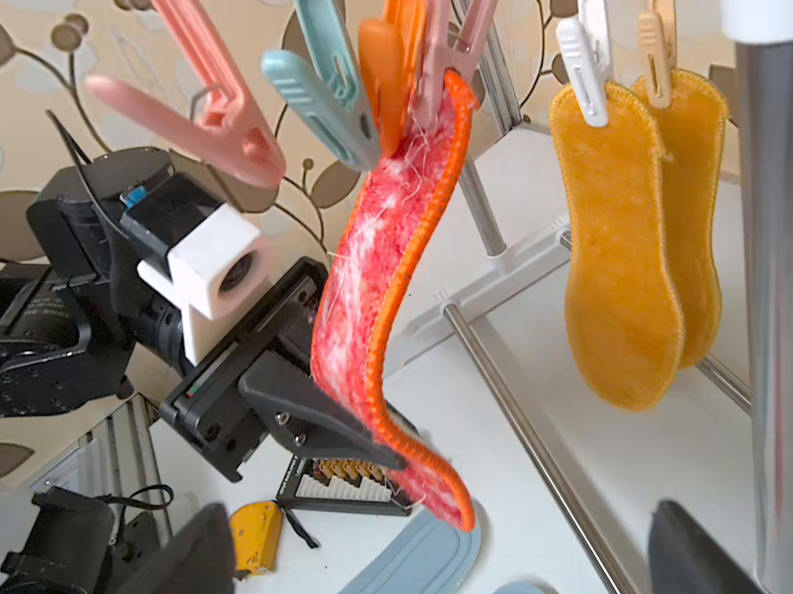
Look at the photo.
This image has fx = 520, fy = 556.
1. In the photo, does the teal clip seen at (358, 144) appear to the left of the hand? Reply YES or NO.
YES
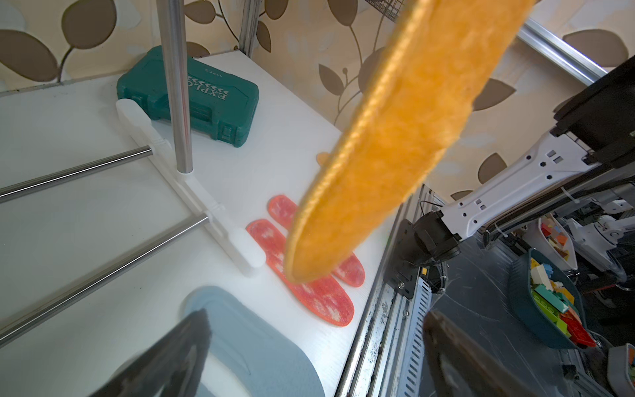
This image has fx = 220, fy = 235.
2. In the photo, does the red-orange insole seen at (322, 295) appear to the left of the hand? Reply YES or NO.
NO
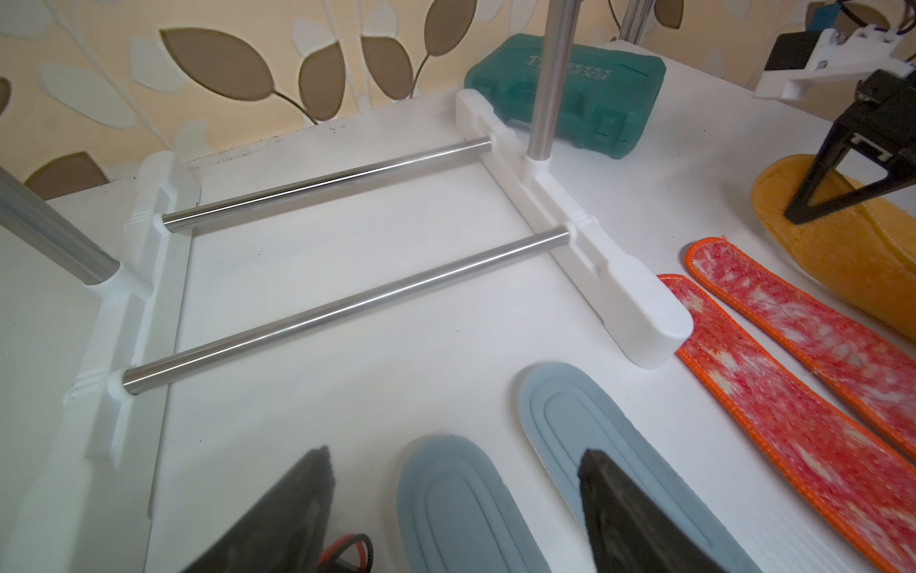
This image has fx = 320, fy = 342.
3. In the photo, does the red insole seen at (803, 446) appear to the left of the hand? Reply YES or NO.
NO
